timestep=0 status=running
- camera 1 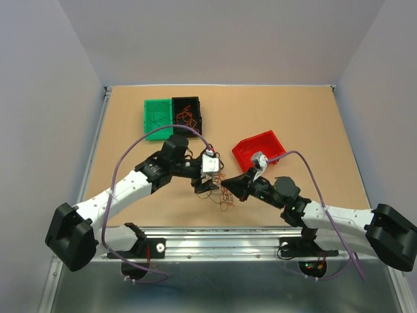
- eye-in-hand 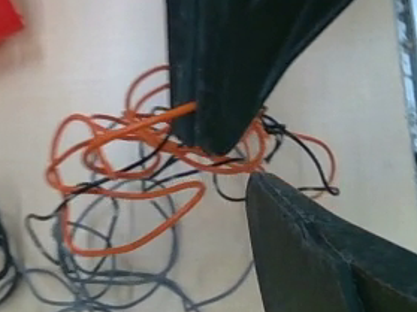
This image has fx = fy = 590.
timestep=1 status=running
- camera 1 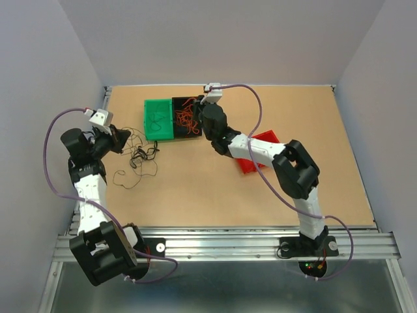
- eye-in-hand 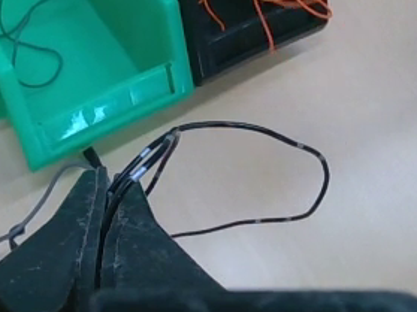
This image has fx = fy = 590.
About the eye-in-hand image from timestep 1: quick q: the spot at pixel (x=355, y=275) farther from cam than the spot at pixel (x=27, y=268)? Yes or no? Yes.
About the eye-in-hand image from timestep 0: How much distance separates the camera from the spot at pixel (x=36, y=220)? Roughly 30.8 centimeters.
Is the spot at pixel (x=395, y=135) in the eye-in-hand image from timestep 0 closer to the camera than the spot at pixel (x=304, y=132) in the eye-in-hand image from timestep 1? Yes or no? Yes.
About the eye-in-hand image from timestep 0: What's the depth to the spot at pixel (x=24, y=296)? Roughly 30.0 centimeters.
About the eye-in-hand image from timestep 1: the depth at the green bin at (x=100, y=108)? Roughly 34.4 centimeters.
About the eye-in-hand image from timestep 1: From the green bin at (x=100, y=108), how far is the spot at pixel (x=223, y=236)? Roughly 11.2 centimeters.
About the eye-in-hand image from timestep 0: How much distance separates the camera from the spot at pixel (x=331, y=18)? Roughly 14.2 centimeters.
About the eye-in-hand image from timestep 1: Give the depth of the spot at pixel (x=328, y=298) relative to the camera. Roughly 3.6 centimeters.
